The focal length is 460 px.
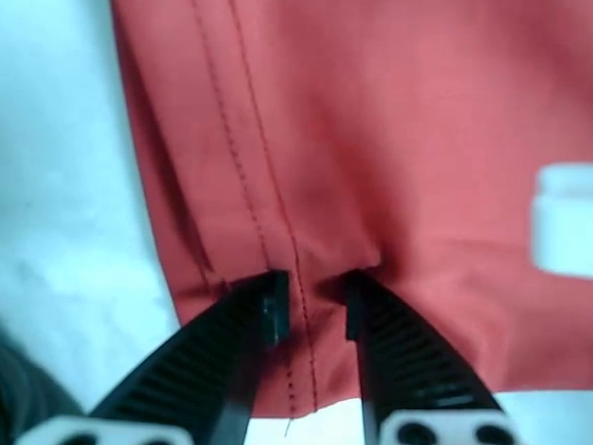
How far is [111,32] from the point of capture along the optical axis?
0.299 feet

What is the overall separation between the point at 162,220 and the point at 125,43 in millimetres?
40

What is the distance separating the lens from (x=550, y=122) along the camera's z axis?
4.28 inches

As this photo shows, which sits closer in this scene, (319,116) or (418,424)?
(418,424)

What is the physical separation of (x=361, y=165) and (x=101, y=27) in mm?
62

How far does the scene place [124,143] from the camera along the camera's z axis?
0.335ft

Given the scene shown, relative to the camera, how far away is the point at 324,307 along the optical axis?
0.429 ft

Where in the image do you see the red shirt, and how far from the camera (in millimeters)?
(390,129), 106 millimeters

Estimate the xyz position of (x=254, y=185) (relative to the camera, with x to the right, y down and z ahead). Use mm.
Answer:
(-10, -9, 111)

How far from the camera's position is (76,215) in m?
0.115

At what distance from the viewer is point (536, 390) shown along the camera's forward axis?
0.489ft

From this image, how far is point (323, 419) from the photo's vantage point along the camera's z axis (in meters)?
0.154

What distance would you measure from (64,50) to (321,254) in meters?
0.074

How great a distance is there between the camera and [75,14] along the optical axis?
8.9 cm

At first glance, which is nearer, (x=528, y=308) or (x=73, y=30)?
(x=73, y=30)

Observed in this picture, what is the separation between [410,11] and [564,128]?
1.89 inches

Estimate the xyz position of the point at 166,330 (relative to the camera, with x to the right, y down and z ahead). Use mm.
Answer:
(-37, 31, 133)

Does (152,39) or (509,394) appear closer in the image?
(152,39)
